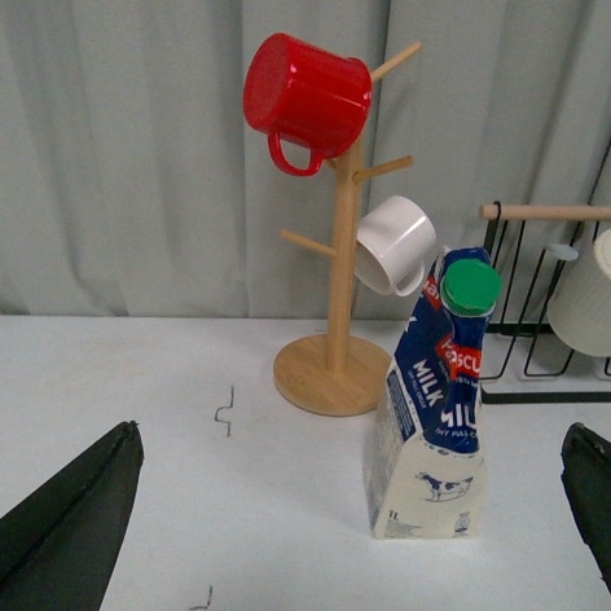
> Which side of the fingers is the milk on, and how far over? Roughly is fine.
Right: 8 cm
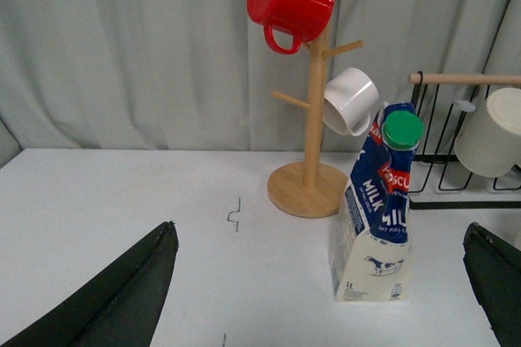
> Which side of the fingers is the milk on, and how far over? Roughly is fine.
Right: 8 cm
